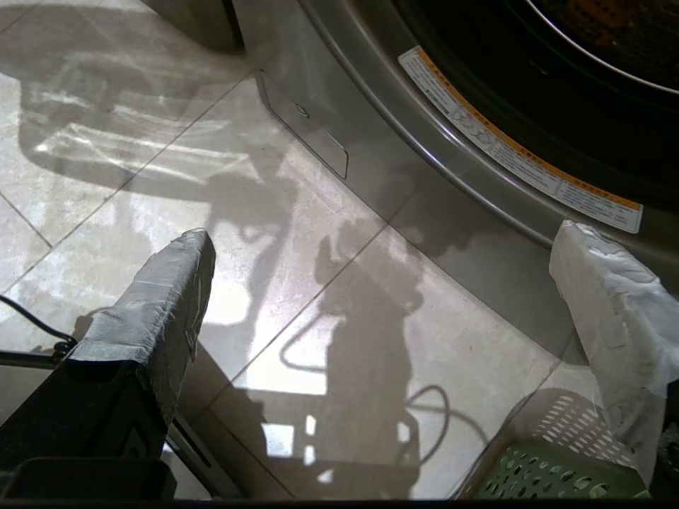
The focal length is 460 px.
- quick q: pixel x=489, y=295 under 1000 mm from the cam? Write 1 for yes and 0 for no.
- 1
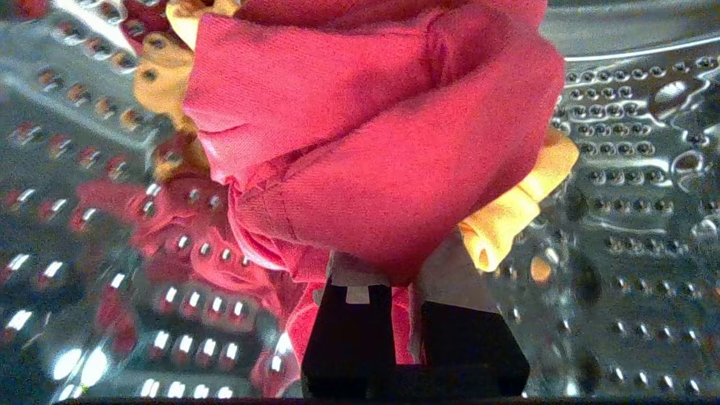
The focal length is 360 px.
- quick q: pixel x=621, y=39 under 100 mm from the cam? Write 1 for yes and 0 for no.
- 0
